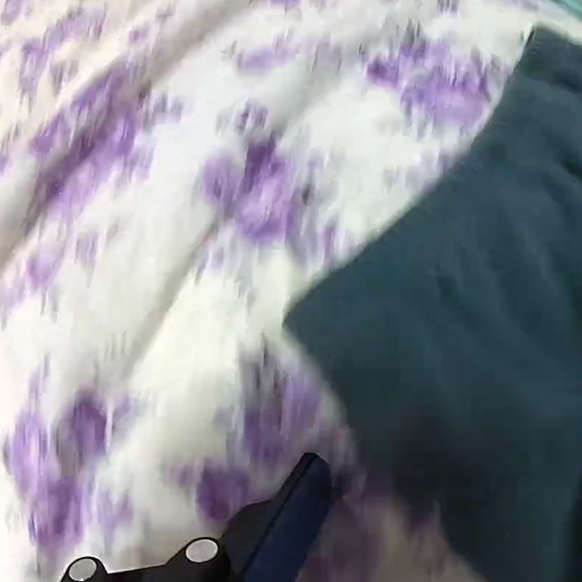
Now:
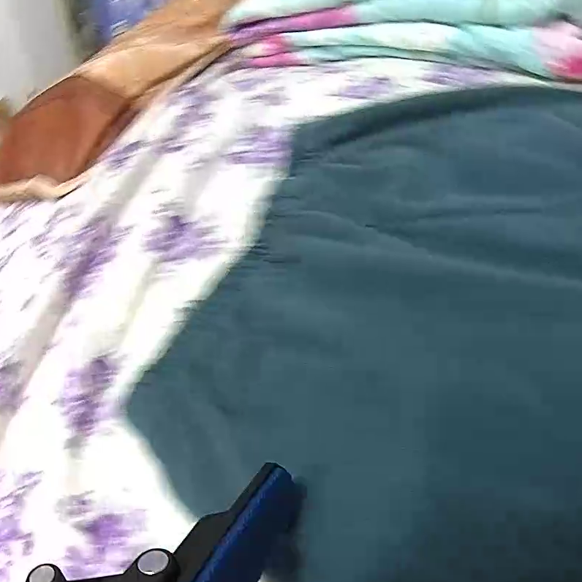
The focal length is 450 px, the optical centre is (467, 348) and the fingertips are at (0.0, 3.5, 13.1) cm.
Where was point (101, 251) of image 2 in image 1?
[114, 140]
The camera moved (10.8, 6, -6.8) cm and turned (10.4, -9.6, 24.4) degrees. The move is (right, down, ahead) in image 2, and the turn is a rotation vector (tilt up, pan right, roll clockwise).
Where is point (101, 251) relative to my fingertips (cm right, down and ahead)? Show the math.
In image 1: (114, 140)
Lens distortion: too large to triangulate
Depth ≈ 20.6 cm
Right of the camera ≈ -22.8 cm
Down from the camera ≈ -6.0 cm
From the fingertips = (right, down, depth) - fingertips = (-22.8, -6.0, 20.6) - (0.0, 3.5, 13.1) = (-22.8, -9.5, 7.5) cm
If I closed now, would that point be between the fingertips? no
